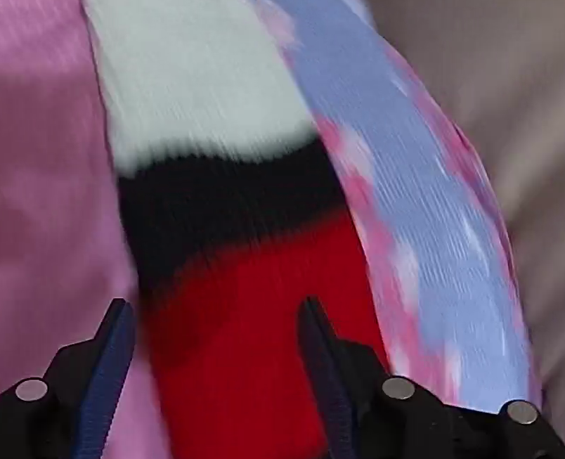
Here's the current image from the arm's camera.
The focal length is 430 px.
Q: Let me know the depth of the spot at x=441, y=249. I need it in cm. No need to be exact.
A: 33 cm.
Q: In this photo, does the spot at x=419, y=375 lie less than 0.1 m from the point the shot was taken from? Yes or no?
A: No.
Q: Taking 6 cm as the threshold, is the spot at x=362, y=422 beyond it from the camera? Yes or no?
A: Yes.
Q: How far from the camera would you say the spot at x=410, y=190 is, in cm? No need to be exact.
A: 31 cm.
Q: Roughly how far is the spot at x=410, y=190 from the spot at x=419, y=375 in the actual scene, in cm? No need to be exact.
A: 13 cm.
